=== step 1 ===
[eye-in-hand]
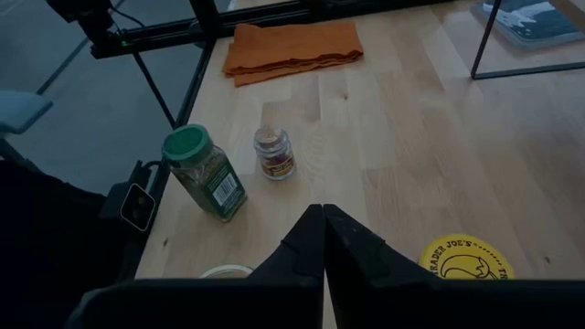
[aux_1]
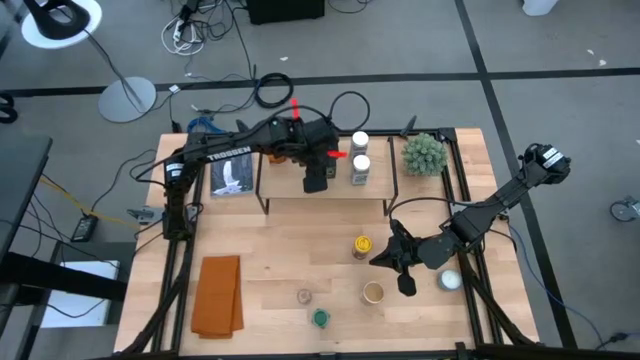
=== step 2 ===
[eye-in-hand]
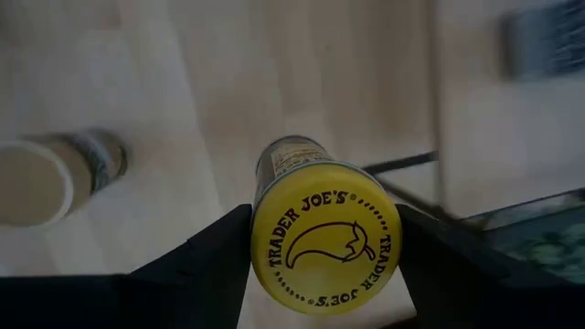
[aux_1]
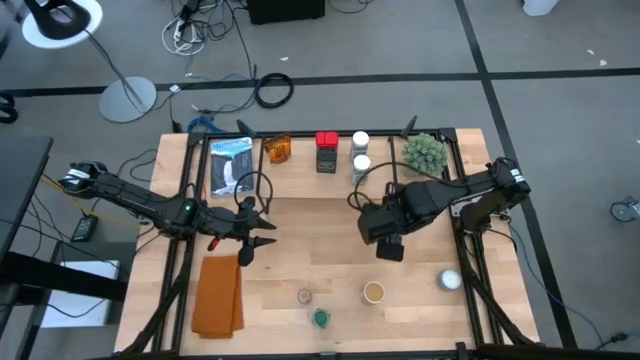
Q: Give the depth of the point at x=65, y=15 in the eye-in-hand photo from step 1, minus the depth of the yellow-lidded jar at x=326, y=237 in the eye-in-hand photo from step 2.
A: 19.4 in
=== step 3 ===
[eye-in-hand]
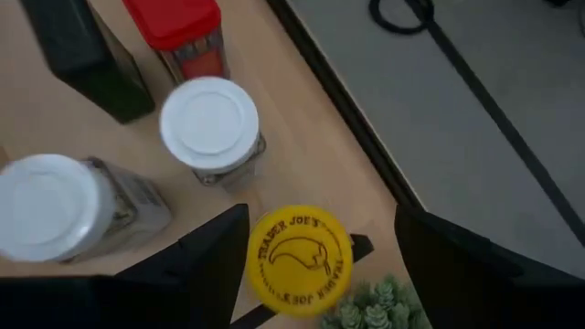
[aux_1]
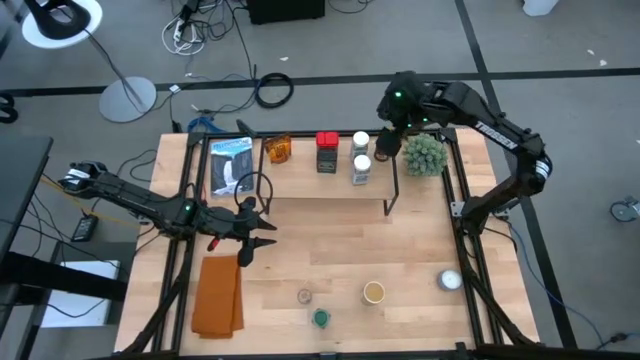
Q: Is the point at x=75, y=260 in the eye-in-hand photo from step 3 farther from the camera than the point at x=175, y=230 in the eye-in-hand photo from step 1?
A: no
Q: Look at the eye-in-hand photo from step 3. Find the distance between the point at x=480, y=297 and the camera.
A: 2.5 in
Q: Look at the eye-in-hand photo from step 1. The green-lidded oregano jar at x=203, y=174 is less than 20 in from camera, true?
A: yes
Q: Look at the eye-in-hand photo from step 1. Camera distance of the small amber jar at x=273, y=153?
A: 12.8 in
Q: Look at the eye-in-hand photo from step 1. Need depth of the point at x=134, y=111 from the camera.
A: 73.9 in
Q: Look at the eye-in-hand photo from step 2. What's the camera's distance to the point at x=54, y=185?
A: 7.1 in
